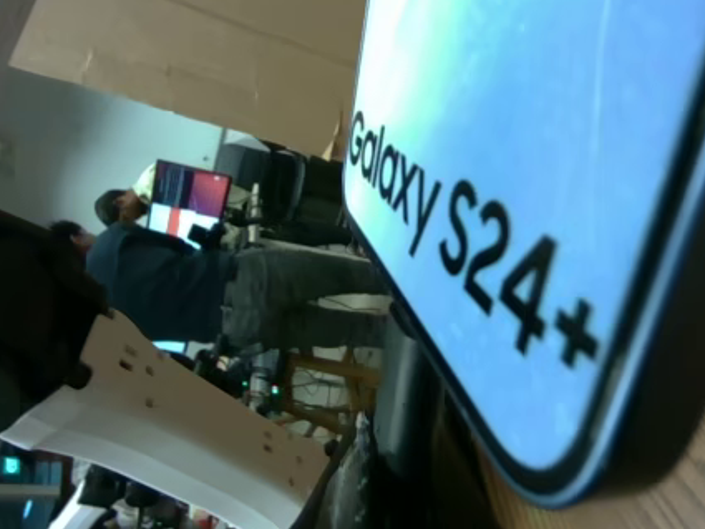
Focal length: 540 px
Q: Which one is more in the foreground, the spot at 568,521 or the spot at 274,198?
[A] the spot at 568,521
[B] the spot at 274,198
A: [A]
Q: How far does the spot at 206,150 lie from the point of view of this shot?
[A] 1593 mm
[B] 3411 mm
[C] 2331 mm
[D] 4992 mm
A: [B]
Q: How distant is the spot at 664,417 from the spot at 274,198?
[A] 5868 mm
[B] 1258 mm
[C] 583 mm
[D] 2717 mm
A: [D]
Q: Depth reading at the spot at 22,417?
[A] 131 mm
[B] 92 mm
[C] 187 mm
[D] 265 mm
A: [D]
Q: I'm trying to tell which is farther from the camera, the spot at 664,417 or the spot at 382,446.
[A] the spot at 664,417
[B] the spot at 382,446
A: [B]
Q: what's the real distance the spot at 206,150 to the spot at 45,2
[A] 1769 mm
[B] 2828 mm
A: [B]
